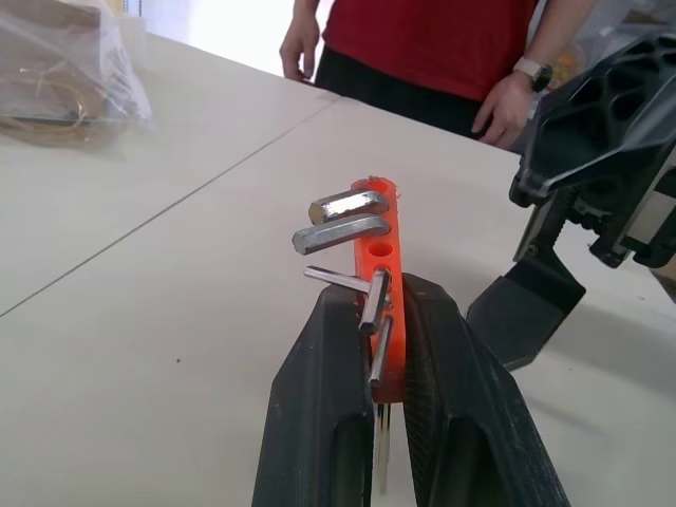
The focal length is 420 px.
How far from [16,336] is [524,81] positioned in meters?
0.752

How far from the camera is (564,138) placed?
9.9 cm

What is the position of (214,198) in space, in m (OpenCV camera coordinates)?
(-0.087, -0.041, 0.291)

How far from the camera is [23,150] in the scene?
0.277 meters

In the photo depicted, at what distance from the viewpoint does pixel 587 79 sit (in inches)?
4.32

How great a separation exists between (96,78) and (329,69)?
54.6 centimetres

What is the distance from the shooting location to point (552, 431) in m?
0.193

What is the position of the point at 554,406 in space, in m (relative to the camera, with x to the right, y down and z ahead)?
(0.107, 0.075, 0.207)

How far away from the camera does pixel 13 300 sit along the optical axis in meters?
0.177

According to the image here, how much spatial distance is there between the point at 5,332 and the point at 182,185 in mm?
156

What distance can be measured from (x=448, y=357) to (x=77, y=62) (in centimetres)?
35.3

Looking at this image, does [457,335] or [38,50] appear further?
[38,50]

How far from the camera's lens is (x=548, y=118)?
0.351 ft

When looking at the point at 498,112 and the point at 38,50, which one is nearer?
the point at 38,50

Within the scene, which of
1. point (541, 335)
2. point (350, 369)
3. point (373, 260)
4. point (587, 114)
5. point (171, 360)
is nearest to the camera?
point (350, 369)

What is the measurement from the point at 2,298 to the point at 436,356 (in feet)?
0.635

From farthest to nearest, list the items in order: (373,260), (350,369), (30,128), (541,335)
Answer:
(30,128), (541,335), (373,260), (350,369)

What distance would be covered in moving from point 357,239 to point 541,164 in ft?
0.150

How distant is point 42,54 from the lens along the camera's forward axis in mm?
293

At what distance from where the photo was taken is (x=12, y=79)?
0.280m

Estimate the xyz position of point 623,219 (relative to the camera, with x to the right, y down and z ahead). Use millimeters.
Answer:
(89, -12, 129)

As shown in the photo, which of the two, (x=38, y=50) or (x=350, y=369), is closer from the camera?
(x=350, y=369)

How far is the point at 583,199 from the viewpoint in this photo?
144 millimetres
